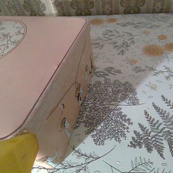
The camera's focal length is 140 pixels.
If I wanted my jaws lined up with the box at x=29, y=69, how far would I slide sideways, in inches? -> Looks like 2.8 in to the left.
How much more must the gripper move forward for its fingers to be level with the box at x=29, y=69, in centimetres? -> Approx. 5.6 cm.
